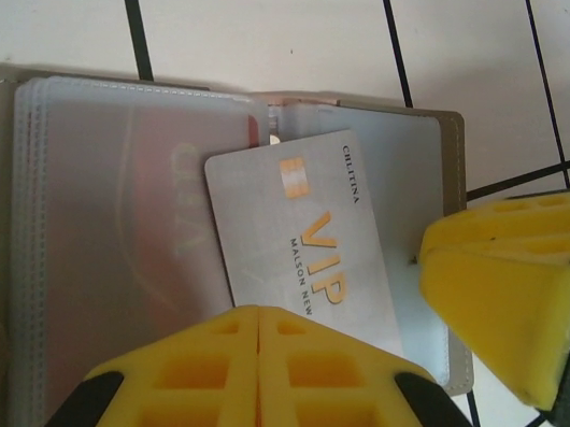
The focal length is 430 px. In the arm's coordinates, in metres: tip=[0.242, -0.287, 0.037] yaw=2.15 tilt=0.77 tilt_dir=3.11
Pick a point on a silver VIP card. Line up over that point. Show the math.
Silver VIP card: pixel (291, 201)
Going straight down, the gripper lands at: (225, 313)
Offset right in the image ~ 0.020 m
Offset up in the image ~ 0.029 m
Image right, in the arm's axes = (cos(yaw), sin(yaw)) = (cos(2.15), sin(2.15)) = (-0.547, 0.837)
Image up, in the arm's axes = (-sin(yaw), cos(yaw)) = (-0.837, -0.547)
Move = offset right * image right + offset up * image up = 0.020 * (-0.547, 0.837) + 0.029 * (-0.837, -0.547) = (-0.035, 0.001) m
Goal = tip + move = (0.242, -0.287) + (-0.035, 0.001) = (0.207, -0.286) m
Distance to move = sqrt((-0.035)**2 + 0.001**2) = 0.035 m
Lined up already (within 0.02 m)? 0.035 >= 0.02, so no
